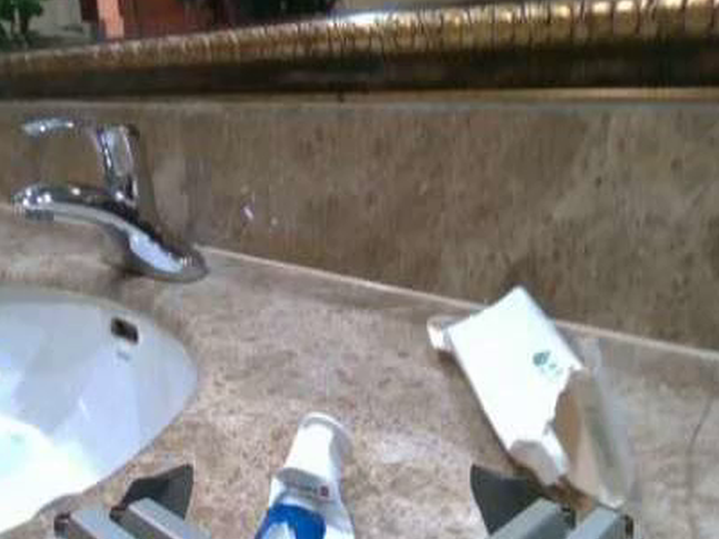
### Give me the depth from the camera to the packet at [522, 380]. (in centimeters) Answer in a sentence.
The depth is 32.2 centimeters.

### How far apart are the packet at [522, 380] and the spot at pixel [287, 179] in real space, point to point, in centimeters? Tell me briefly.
About 32.5 centimeters.

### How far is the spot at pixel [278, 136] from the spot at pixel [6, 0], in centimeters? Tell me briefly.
Approximately 82.8 centimeters.

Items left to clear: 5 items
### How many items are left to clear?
5 items

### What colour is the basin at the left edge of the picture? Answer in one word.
White

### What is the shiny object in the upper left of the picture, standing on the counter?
A faucet

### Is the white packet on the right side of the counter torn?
Yes, it is torn

